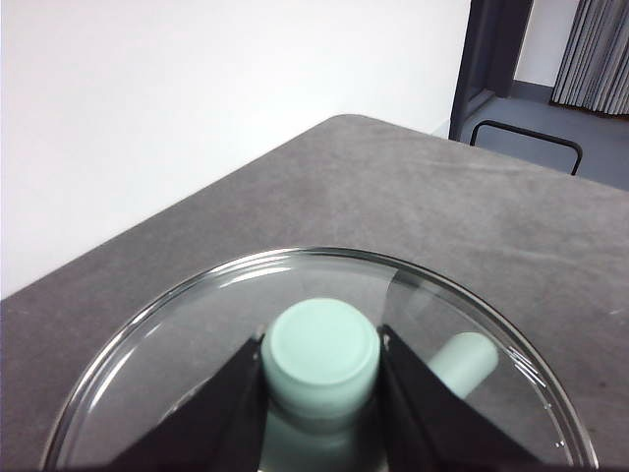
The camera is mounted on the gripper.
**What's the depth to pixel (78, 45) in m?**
0.441 metres

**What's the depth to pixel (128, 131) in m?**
0.519 metres

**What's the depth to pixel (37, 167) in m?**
0.453 metres

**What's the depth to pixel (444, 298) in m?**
0.182 metres

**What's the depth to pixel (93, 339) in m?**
0.427 metres

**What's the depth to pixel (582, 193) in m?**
0.647 metres

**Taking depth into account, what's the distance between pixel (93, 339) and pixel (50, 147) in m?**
0.200 metres

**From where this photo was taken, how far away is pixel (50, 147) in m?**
0.457 metres

